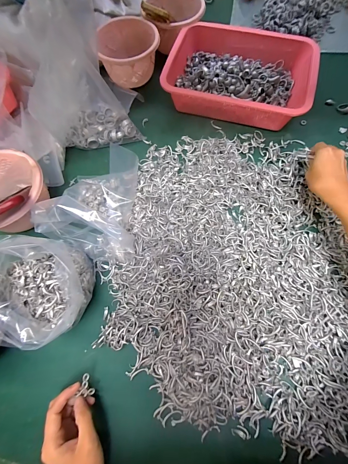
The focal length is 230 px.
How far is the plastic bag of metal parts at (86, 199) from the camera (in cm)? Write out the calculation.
Endpoints: (111, 144), (111, 262)
Actual span: about 20.1 cm
Span in the image = 262 - 144 = 118 px
Depth = focal length * actual span / span in the image = 230 * 20.1 / 118 = 39.2 cm
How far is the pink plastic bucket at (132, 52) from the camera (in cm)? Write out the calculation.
Endpoints: (129, 15), (129, 89)
Actual span: about 17.2 cm
Span in the image = 89 - 15 = 74 px
Depth = focal length * actual span / span in the image = 230 * 17.2 / 74 = 53.5 cm
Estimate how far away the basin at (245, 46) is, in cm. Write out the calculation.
Endpoints: (163, 65), (315, 90)
Actual span: about 34.7 cm
Span in the image = sqrt((315 - 163)^2 + (90 - 65)^2) = 154 px
Depth = focal length * actual span / span in the image = 230 * 34.7 / 154 = 51.8 cm
